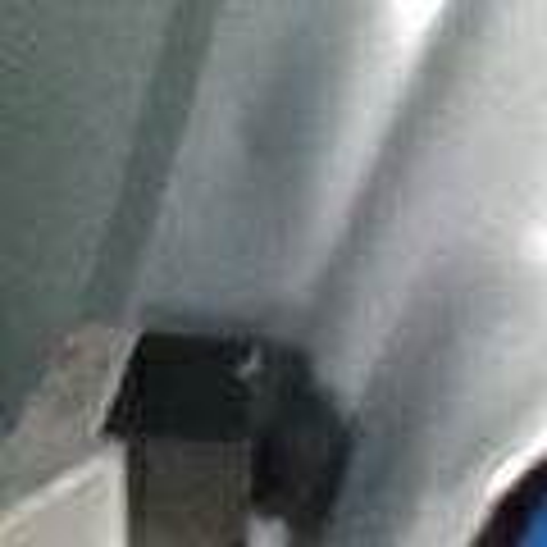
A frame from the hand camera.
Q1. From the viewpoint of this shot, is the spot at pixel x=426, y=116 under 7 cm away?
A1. no

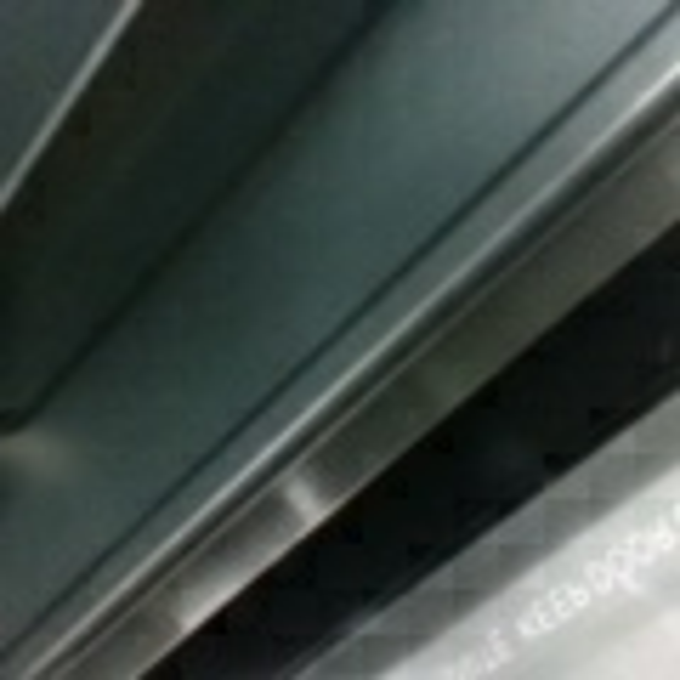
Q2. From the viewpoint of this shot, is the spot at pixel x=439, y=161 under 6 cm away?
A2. no

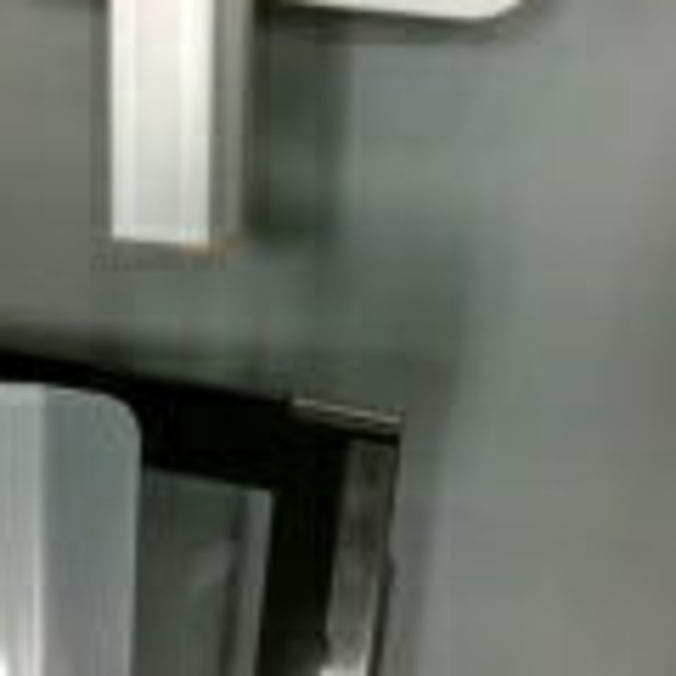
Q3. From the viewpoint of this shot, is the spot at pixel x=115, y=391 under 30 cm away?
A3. yes

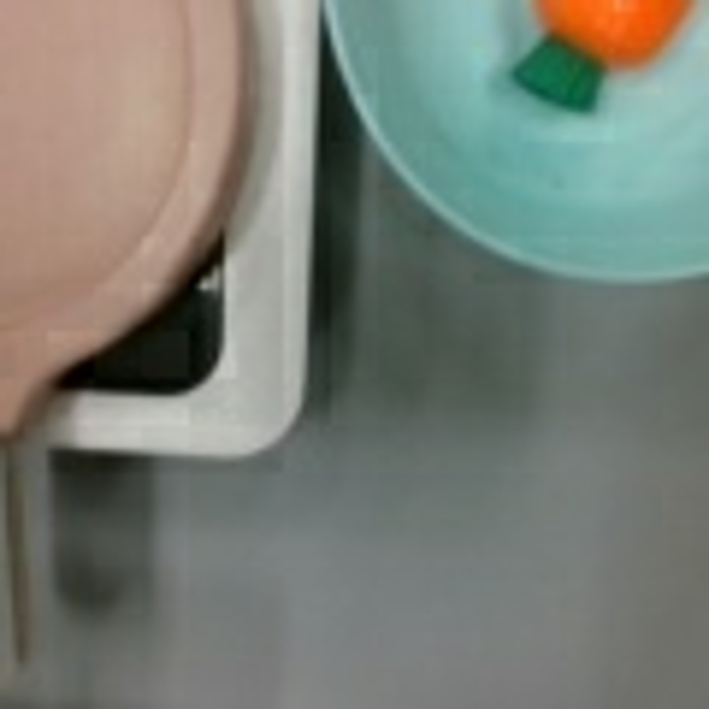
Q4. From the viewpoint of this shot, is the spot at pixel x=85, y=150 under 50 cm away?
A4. yes

